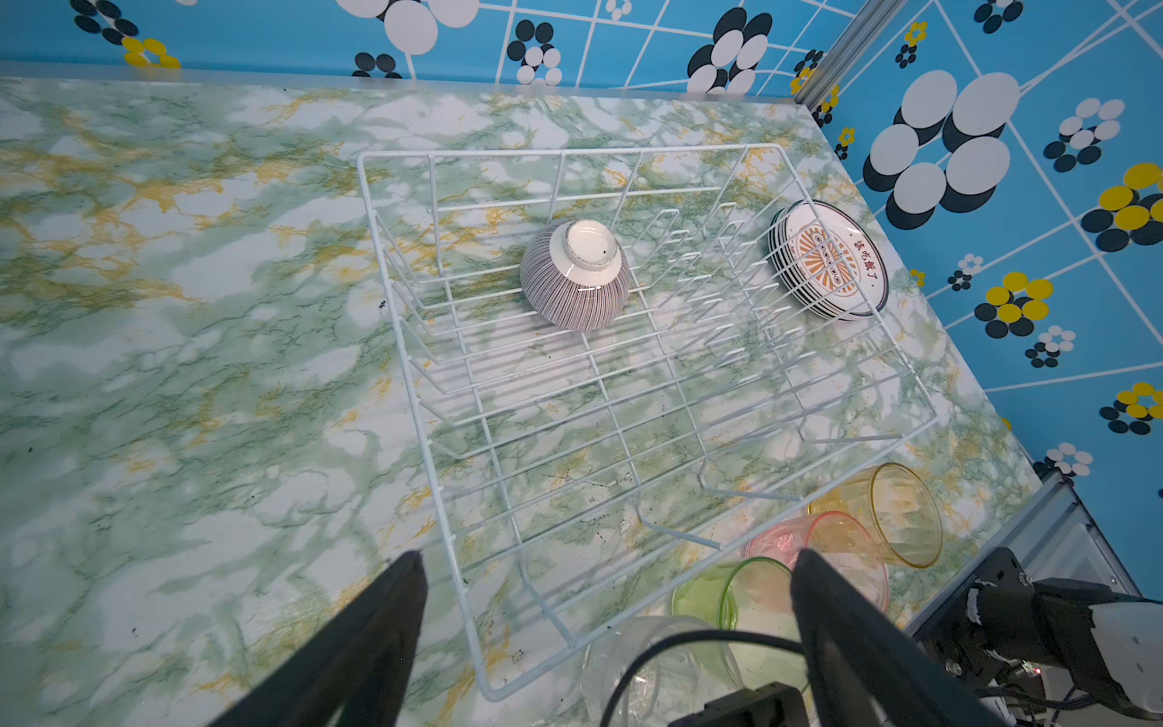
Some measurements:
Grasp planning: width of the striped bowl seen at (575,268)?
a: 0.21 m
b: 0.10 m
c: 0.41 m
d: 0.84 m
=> b
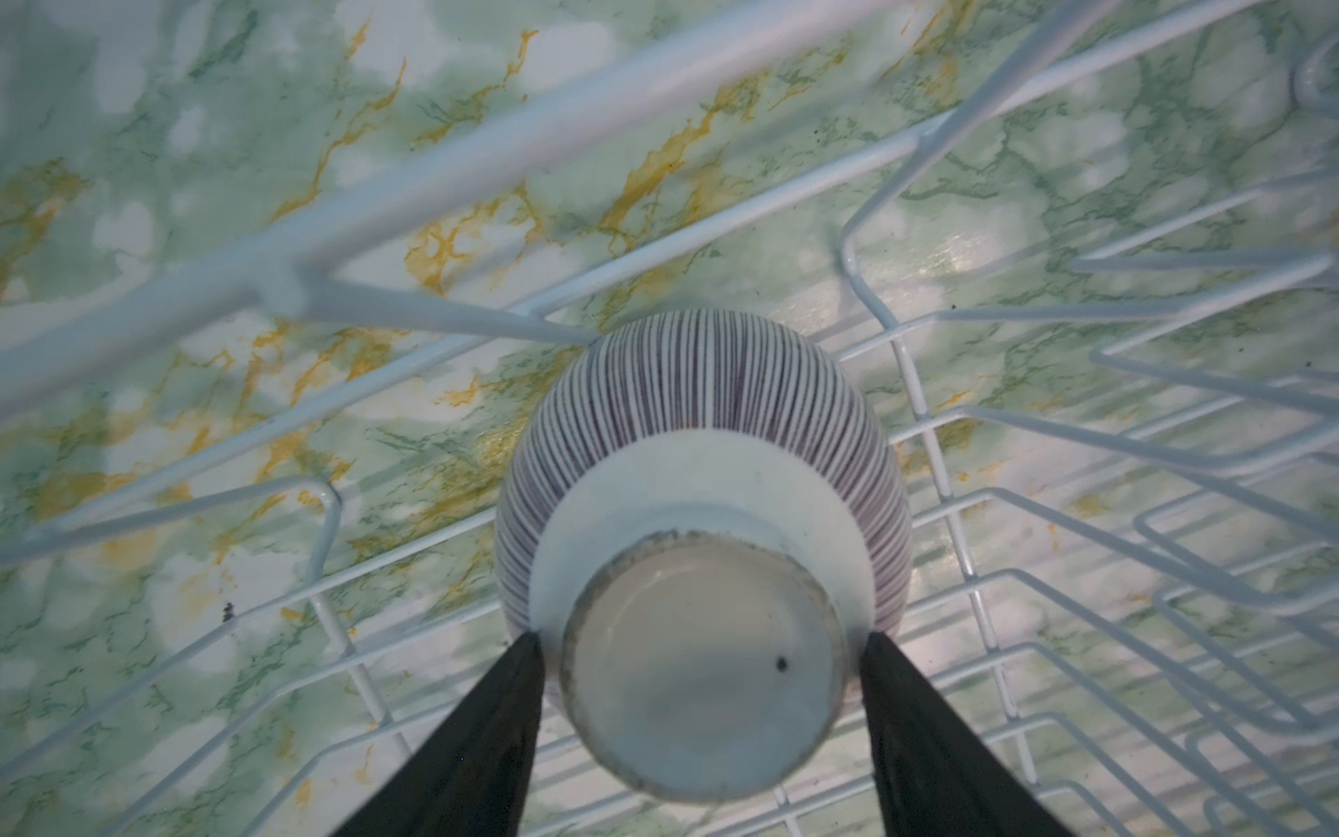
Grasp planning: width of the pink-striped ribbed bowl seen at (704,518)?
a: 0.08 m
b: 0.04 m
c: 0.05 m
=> a
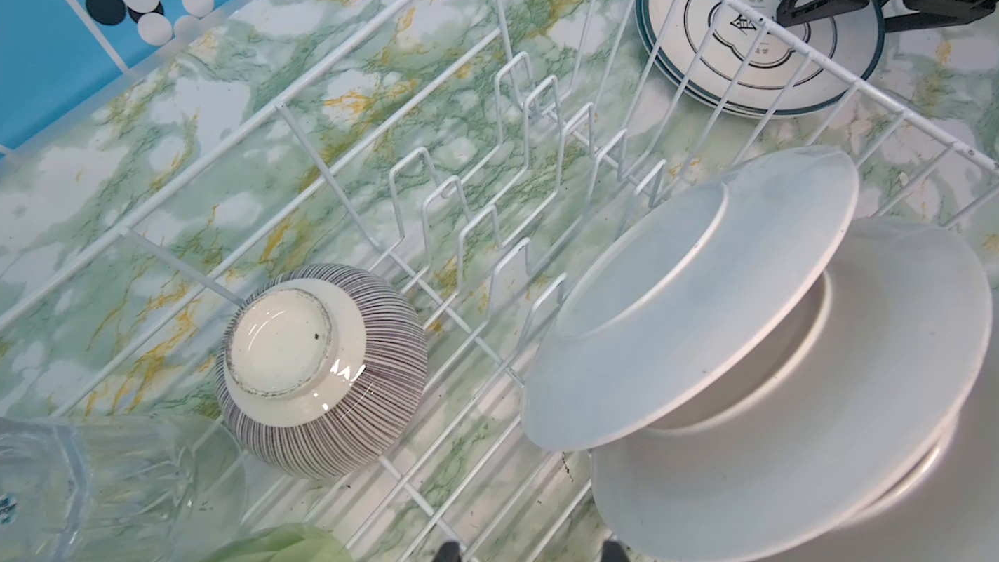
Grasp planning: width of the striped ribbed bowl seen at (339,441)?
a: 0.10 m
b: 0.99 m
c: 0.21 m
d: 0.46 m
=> a
